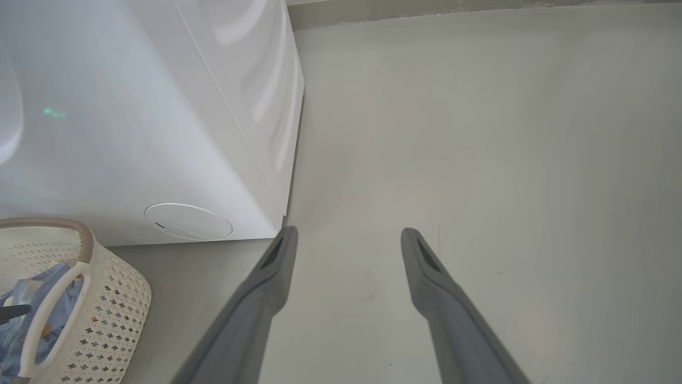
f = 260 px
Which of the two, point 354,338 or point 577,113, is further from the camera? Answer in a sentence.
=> I'd go with point 577,113.
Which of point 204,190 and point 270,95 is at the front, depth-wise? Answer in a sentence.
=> Point 204,190 is closest.
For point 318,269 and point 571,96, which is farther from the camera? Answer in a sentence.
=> It's point 571,96.
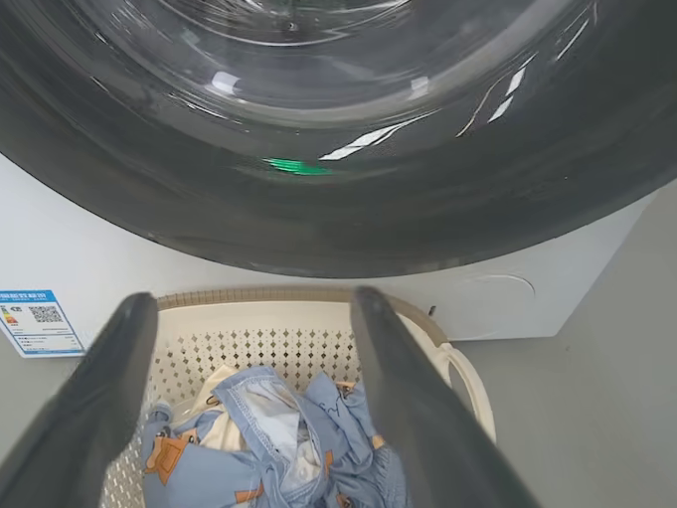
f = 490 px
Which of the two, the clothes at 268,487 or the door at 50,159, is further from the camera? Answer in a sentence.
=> I'd go with the clothes.
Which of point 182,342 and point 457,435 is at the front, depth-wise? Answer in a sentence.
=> Point 457,435 is closest.
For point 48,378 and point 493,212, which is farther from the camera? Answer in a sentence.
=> It's point 48,378.
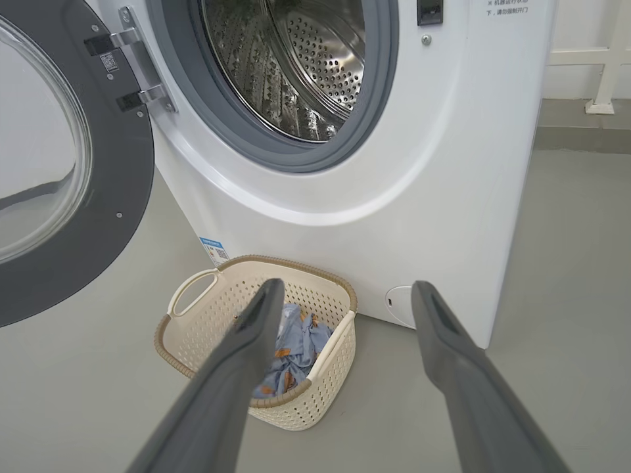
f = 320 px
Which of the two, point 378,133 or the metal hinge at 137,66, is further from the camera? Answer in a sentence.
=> I'd go with the metal hinge at 137,66.
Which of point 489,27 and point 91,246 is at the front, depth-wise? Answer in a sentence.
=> Point 489,27 is closest.
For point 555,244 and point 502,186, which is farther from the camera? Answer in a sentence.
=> It's point 555,244.
